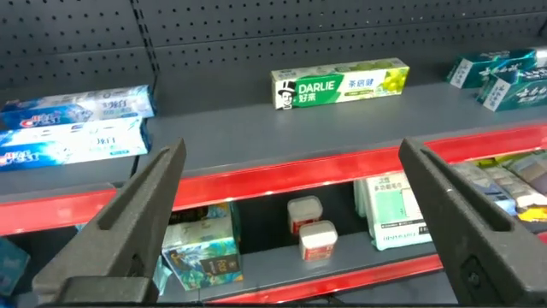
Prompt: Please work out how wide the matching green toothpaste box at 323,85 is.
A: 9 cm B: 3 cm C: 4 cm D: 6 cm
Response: D

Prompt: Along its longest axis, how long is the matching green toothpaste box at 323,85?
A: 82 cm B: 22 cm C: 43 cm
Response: B

